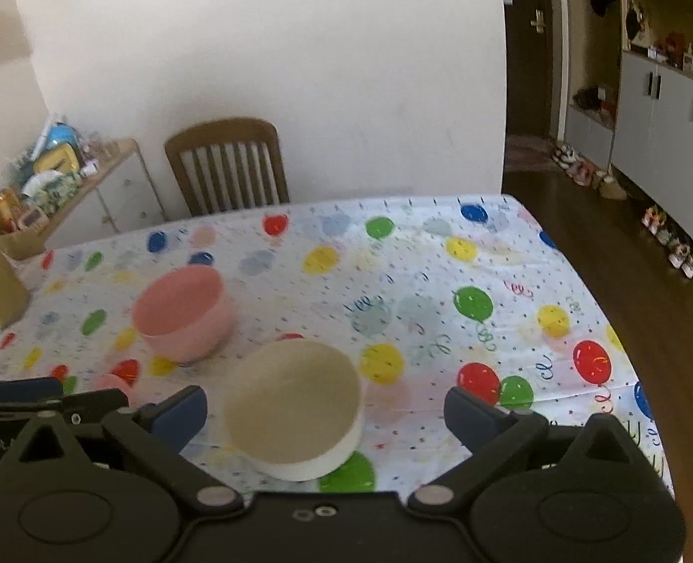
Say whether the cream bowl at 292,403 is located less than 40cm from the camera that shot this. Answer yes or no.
Yes
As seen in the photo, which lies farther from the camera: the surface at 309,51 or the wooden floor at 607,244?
The wooden floor at 607,244
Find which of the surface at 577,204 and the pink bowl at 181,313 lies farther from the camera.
The surface at 577,204
